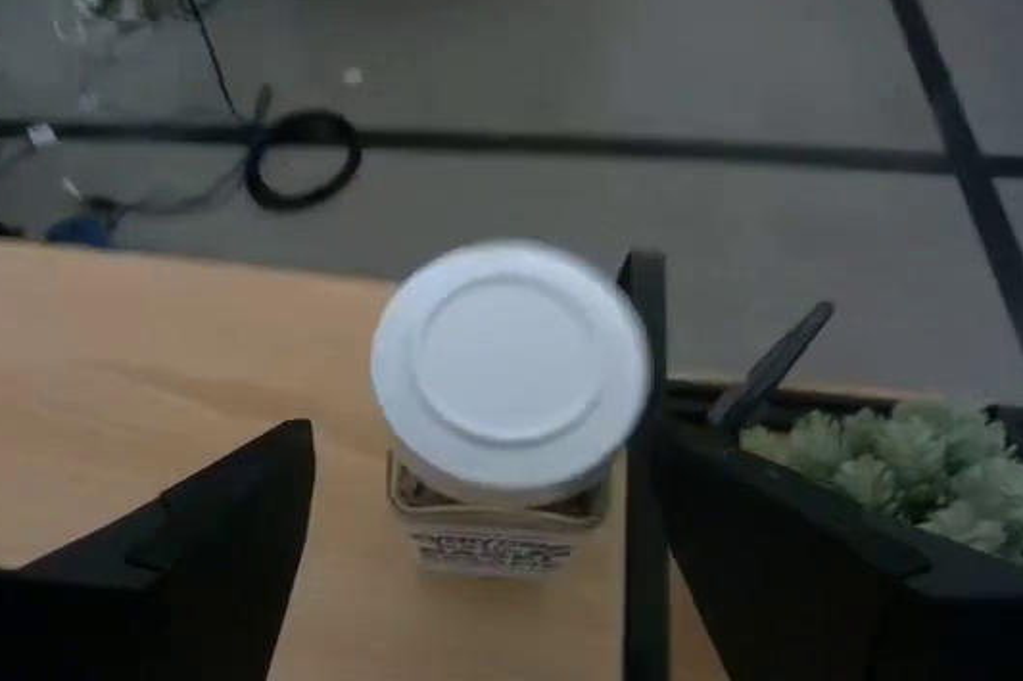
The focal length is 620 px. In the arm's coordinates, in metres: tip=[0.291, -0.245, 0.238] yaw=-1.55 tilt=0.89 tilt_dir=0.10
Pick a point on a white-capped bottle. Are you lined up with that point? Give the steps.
White-capped bottle: at (509, 403)
Going straight down, the gripper lands at: (480, 443)
Gap right in the image ~ 0.005 m
Gap up in the image ~ 0.003 m
Image right, in the arm's axes = (cos(yaw), sin(yaw)) = (cos(-1.55), sin(-1.55)) = (0.021, -1.000)
Image up, in the arm's axes = (-sin(yaw), cos(yaw)) = (1.000, 0.021)
Move = gap right * image right + gap up * image up = 0.005 * (0.021, -1.000) + 0.003 * (1.000, 0.021) = (0.003, -0.005) m
New position = tip + move = (0.291, -0.245) + (0.003, -0.005) = (0.294, -0.250) m
Length of the move = sqrt(0.003**2 + (-0.005)**2) = 0.006 m
Lined up (within 0.02 m)? 0.006 < 0.02, so yes
